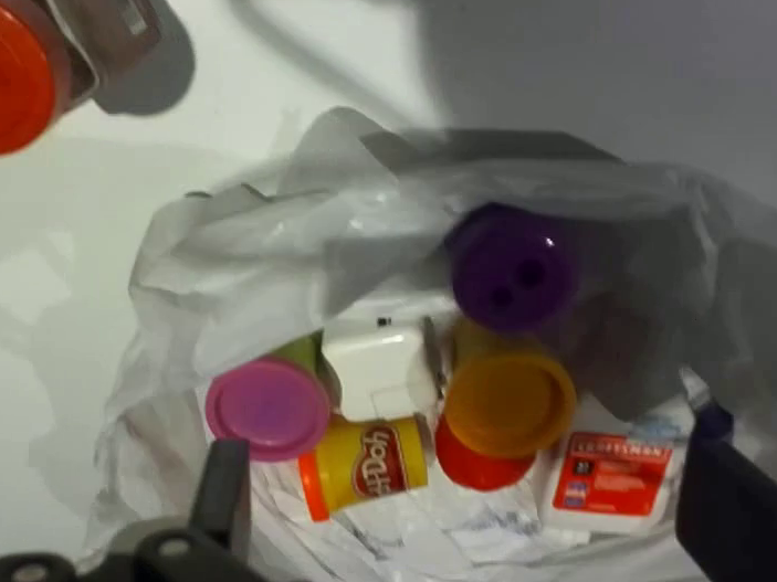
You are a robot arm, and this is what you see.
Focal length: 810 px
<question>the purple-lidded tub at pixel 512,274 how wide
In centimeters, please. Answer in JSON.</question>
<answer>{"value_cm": 4.3}</answer>
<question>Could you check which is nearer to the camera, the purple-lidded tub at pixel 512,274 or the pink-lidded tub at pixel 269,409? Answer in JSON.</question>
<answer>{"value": "purple-lidded tub"}</answer>
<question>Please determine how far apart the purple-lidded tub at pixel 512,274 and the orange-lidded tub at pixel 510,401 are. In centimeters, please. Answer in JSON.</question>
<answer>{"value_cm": 6.1}</answer>
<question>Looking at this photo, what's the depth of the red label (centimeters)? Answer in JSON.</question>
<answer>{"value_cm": 35.9}</answer>
